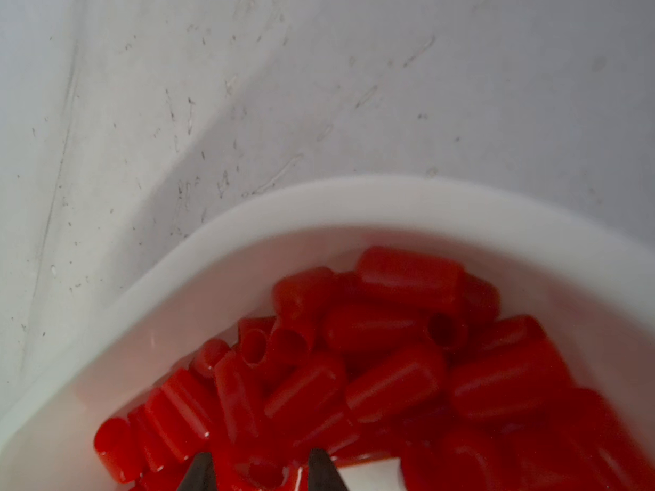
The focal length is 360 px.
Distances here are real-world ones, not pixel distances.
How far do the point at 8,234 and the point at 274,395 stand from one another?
0.180m

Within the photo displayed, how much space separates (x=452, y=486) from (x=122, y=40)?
0.182 m

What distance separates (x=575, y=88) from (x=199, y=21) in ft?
0.381

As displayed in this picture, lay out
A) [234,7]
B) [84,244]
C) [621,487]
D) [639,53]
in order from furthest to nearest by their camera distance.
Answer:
[84,244] → [234,7] → [639,53] → [621,487]

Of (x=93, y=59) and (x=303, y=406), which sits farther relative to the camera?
(x=93, y=59)

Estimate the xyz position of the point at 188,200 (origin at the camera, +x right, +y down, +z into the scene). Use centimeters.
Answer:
(-5.4, -1.6, 13.3)

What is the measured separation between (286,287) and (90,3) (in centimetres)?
15.0

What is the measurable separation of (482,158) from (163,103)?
0.368 ft

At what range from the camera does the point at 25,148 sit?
159mm

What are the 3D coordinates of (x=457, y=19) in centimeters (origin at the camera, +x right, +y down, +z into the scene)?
(3.3, -5.5, 10.7)

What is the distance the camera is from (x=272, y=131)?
12.3 cm

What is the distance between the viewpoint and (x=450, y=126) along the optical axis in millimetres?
108

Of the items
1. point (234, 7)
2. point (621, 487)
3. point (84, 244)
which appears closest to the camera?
point (621, 487)

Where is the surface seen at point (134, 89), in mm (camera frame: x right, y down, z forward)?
(-80, -60, 138)

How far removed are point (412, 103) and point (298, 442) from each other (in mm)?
95

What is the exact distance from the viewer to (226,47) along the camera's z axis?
4.97 inches

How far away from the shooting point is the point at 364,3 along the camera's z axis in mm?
113

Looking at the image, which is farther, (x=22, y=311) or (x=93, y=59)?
(x=22, y=311)

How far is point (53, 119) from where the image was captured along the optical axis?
15.3 centimetres

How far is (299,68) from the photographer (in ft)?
0.391

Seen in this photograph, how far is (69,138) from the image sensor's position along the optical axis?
0.150 meters

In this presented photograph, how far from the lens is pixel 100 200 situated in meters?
0.146

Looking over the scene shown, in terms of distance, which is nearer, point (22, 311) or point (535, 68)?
point (535, 68)
